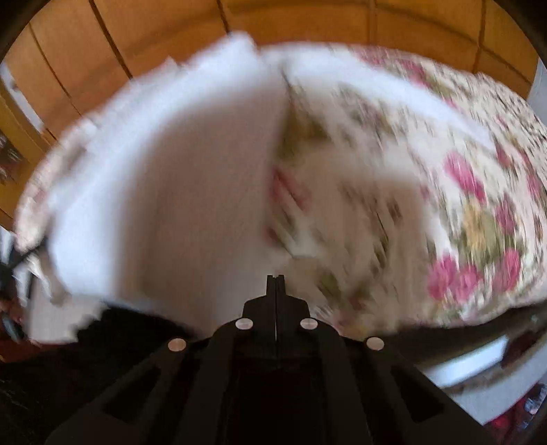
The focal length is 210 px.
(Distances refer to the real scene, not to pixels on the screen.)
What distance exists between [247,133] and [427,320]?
0.744ft

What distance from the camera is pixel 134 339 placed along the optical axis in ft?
0.423

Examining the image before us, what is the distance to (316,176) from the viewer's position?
0.575 feet

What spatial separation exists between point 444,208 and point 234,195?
187 mm

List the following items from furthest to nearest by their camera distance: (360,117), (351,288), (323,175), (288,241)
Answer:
(360,117)
(323,175)
(288,241)
(351,288)

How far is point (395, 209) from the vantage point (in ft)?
0.493

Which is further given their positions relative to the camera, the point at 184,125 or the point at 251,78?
the point at 251,78

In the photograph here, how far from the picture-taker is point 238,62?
256mm

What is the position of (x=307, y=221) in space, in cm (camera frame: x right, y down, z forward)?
(2.6, -0.1, 15.8)

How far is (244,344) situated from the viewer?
0.071m

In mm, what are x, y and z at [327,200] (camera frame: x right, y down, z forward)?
(43, -17, 163)

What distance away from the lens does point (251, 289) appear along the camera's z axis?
14.7cm

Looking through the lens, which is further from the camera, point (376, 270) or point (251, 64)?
point (251, 64)

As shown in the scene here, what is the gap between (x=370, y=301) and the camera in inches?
5.03

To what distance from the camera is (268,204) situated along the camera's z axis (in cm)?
17.0

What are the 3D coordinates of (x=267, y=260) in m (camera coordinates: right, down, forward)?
(-0.004, 0.028, 0.153)

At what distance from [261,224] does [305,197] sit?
0.135ft

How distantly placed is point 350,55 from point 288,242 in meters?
0.418

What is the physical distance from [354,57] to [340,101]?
0.698 ft

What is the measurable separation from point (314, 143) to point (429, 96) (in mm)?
264

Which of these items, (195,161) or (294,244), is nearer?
(294,244)

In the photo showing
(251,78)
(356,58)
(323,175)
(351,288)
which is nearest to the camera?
(351,288)

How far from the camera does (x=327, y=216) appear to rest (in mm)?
157
